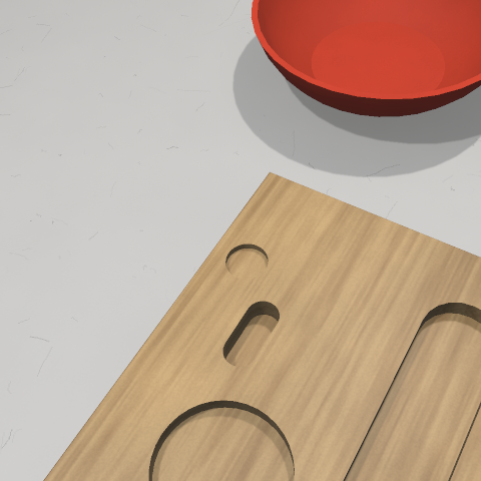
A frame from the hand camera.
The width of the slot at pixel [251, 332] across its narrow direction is 1.3 centimetres.
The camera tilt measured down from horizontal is 55 deg.
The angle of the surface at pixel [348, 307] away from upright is 90 deg.
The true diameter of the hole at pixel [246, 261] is 1.7 centimetres.
